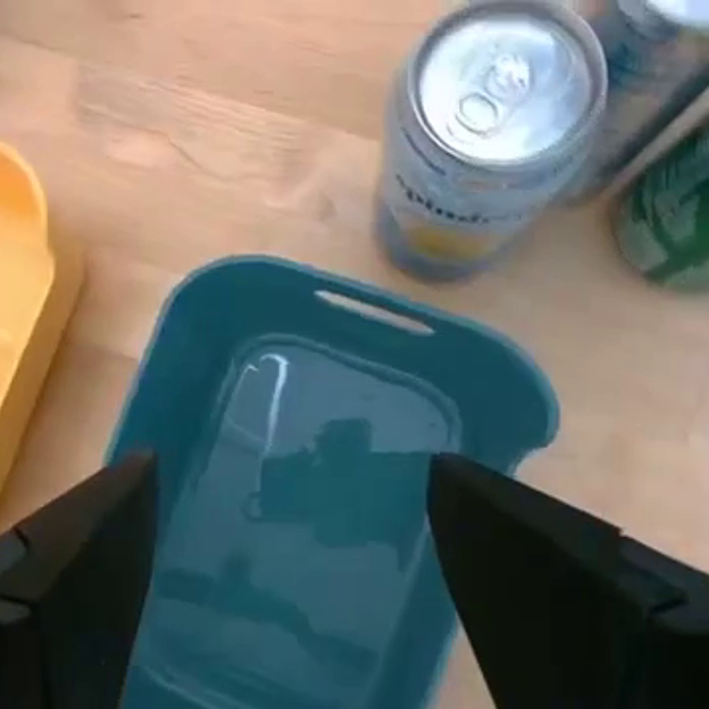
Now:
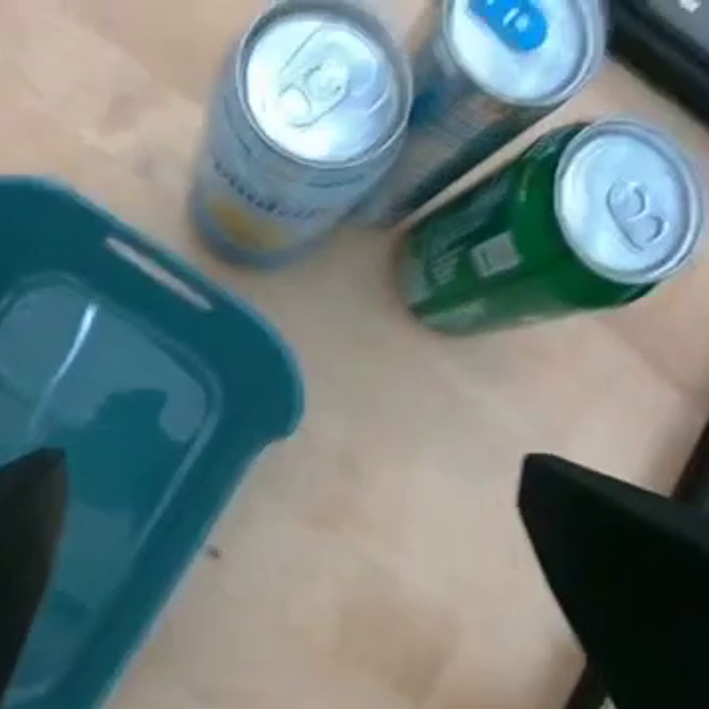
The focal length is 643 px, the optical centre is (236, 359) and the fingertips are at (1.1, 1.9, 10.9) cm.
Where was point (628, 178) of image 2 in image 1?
out of view
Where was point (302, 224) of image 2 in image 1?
[509, 226]
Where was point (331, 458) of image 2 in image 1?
[592, 455]
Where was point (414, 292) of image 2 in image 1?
[647, 256]
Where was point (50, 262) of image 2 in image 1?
[267, 326]
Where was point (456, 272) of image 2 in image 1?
[696, 224]
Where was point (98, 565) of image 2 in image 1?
[368, 605]
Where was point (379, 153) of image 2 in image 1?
[582, 133]
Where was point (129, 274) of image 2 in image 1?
[345, 319]
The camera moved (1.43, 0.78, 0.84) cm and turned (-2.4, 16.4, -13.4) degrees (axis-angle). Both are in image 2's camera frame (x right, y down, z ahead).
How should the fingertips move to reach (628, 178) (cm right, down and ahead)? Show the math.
Same point in image 1: out of view, so can't triangulate
Depth by eye ≈ 20.1 cm
Right of the camera ≈ 12.4 cm
Down from the camera ≈ -5.7 cm
From the fingertips = (right, down, depth) - fingertips = (12.4, -5.7, 20.1) - (1.1, 1.9, 10.9) = (11.3, -7.6, 9.2) cm
Between the fingers? no
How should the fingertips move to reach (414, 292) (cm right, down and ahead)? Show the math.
Same point in image 1: (647, 256)
Lens distortion: small, but there's too little parallax to triangulate reliably
Depth by eye ≈ 29.7 cm
Right of the camera = (x - centre x) × depth / focal length = (414 - 236) × 29.7 / 643 = 8.2 cm
Down from the camera = (y - centre y) × depth / focal length = (292 - 359) × 29.7 / 643 = -3.1 cm
From the fingertips = (right, down, depth) - fingertips = (8.2, -3.1, 29.7) - (1.1, 1.9, 10.9) = (7.1, -5.0, 18.8) cm
Between the fingers? no
